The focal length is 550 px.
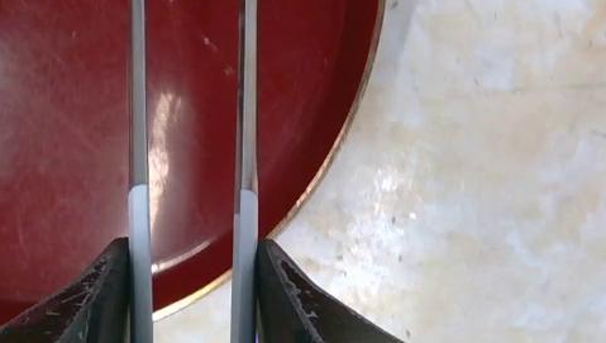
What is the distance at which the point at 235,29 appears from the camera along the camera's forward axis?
0.224 metres

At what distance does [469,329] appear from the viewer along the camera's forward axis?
261mm

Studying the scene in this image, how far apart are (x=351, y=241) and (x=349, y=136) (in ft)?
0.153

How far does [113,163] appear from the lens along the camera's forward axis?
0.229 meters

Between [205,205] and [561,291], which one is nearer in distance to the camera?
[205,205]

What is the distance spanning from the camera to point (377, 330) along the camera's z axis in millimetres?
90

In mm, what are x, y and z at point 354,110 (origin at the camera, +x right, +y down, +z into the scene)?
(18, -23, 211)

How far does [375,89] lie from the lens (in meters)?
0.238

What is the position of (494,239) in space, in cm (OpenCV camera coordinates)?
(8.2, 3.0, 25.5)

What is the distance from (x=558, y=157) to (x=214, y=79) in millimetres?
149

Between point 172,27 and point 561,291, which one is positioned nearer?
point 172,27

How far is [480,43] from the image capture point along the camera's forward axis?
0.239 meters

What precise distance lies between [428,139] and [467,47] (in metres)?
0.041

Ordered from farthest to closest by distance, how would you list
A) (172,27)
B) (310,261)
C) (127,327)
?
(310,261) > (172,27) > (127,327)

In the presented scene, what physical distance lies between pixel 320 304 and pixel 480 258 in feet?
0.569

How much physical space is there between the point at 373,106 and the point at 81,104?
125 millimetres

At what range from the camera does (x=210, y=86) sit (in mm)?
227

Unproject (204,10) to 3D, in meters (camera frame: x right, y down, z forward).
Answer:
(-0.041, -0.066, 0.222)

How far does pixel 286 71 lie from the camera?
0.751 ft

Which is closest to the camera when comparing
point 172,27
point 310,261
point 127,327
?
point 127,327

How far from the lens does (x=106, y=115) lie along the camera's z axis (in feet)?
0.740

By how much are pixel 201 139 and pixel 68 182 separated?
0.204 ft

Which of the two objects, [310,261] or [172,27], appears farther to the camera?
[310,261]
